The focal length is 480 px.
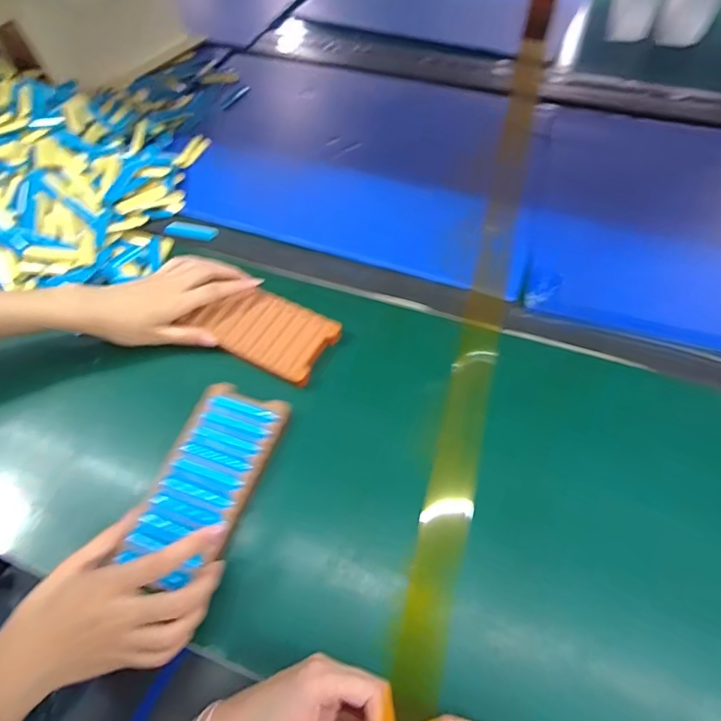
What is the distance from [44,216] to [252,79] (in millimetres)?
409

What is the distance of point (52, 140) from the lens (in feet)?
2.197

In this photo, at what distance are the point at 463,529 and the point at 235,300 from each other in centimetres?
32.3

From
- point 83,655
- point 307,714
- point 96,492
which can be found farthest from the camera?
point 96,492

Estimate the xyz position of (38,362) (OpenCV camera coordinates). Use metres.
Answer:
(-0.331, 0.002, 0.498)

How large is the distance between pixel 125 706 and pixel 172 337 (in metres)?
0.538

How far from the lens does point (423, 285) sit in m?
0.546

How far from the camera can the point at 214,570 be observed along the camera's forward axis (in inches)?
14.28

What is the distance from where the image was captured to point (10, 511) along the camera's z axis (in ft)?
1.371

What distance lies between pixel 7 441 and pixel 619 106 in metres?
0.861

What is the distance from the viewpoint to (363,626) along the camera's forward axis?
0.353 metres

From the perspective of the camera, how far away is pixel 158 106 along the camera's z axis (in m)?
0.734

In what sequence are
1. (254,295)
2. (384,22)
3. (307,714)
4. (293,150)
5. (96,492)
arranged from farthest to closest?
(384,22)
(293,150)
(254,295)
(96,492)
(307,714)

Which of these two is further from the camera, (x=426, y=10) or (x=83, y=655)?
(x=426, y=10)

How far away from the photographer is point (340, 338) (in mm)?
479

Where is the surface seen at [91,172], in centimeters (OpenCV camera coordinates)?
(-35.2, -24.6, 63.3)

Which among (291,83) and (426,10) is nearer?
(291,83)

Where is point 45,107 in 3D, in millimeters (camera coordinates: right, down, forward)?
(-461, -371, 710)

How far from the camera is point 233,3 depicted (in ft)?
5.460

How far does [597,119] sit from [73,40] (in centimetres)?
77.0

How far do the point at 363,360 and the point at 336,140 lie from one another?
1.363ft

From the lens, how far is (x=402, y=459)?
0.416 m
